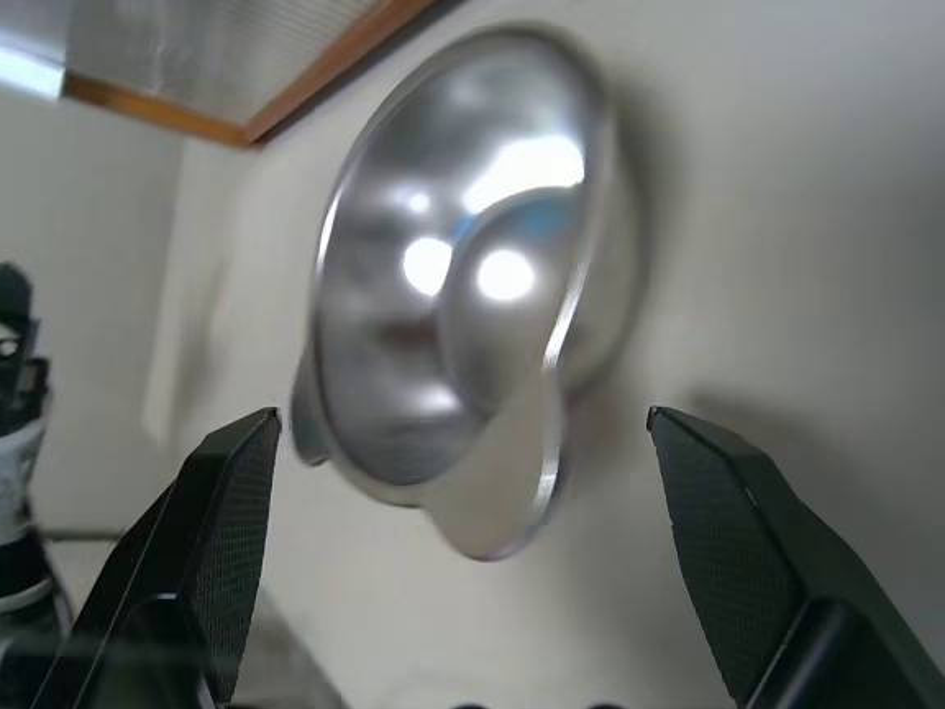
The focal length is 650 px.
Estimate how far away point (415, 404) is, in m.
0.203
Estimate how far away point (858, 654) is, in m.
0.064
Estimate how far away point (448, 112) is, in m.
0.186
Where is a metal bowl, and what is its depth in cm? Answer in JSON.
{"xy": [453, 294], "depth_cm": 20.5}
